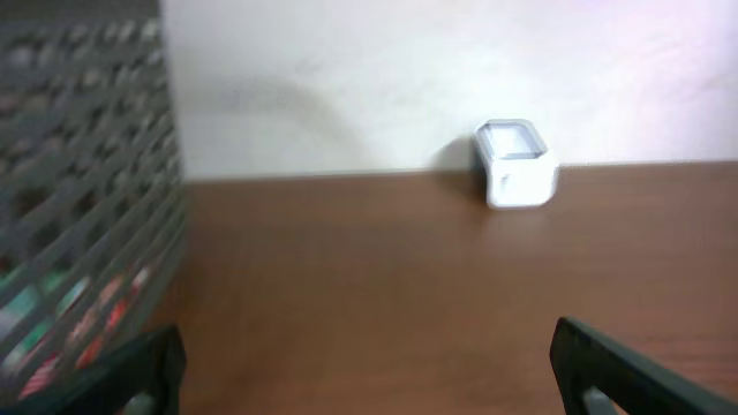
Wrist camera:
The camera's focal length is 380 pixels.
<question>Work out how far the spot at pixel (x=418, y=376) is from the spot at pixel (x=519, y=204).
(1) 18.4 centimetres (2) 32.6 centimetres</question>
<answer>2</answer>
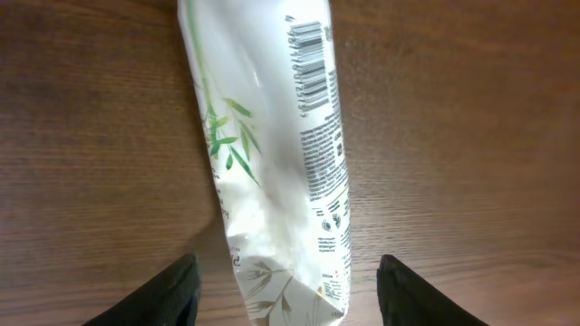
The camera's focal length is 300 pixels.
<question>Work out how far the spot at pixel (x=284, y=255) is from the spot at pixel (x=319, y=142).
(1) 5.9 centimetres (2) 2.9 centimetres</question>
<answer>1</answer>
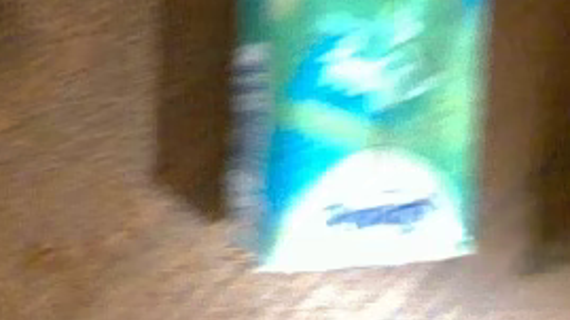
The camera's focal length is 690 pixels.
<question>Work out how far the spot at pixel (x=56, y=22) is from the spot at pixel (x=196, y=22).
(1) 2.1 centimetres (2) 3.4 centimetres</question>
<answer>2</answer>
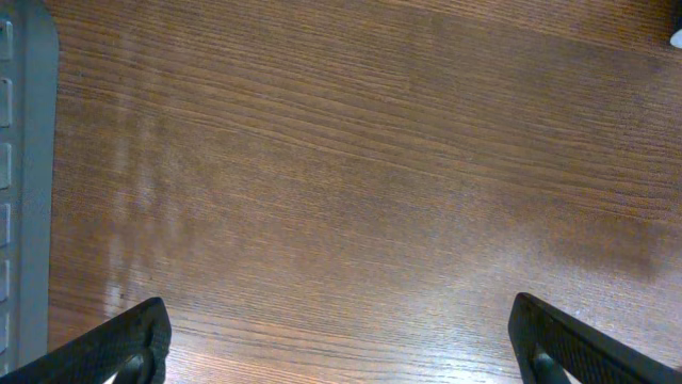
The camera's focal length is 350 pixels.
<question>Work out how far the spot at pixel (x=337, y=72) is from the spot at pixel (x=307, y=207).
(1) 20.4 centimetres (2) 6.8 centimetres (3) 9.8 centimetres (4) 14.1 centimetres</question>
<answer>3</answer>
